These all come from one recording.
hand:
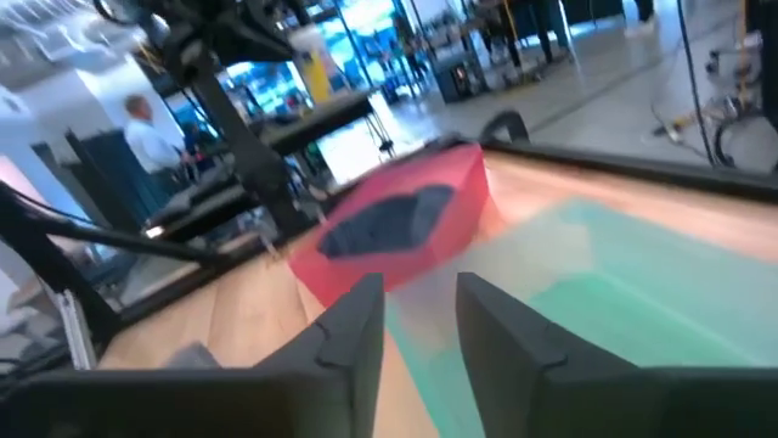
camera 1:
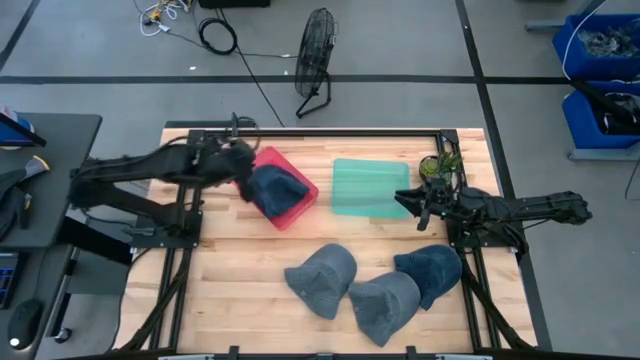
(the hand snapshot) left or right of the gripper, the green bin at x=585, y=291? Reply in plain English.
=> Looks like right.
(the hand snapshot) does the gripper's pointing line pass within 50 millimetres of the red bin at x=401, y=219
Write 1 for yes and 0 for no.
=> 0
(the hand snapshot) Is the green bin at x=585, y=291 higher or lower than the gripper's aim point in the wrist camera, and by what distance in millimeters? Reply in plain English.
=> About 113 millimetres down.
